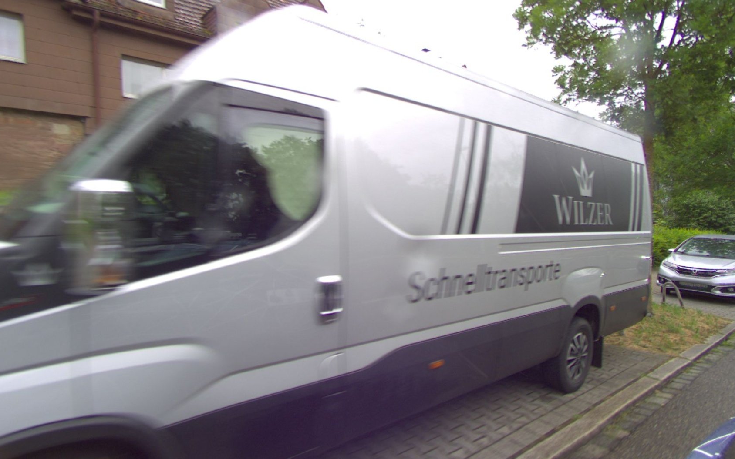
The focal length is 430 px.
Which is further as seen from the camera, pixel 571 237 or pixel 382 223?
pixel 571 237

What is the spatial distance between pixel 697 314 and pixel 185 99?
8.75 m

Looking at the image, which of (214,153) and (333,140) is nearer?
(214,153)

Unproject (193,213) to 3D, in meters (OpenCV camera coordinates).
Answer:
(-0.72, -0.06, 1.77)

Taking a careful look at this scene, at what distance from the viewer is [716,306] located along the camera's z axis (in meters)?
8.99

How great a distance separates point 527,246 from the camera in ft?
10.8

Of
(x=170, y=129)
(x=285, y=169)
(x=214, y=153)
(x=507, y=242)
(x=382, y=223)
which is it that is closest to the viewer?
(x=170, y=129)

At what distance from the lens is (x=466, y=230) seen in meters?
2.77

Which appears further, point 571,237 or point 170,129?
point 571,237

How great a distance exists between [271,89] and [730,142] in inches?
632

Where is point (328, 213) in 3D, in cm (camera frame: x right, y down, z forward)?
(-19, -7, 210)

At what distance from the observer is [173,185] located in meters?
1.78

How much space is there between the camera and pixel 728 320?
7.55m

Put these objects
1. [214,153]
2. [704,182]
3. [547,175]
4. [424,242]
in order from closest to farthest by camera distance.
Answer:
[214,153] → [424,242] → [547,175] → [704,182]

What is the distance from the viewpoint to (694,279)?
9990 mm

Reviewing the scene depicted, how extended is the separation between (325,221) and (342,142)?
14.7 inches

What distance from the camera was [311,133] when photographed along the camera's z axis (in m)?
2.11

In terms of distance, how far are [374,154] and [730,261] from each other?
435 inches

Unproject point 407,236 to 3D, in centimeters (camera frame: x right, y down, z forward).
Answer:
(23, 4, 247)

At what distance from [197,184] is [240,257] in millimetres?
345

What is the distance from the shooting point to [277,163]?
6.57 feet

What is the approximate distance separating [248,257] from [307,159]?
0.58 metres

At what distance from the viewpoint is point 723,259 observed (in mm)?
9903
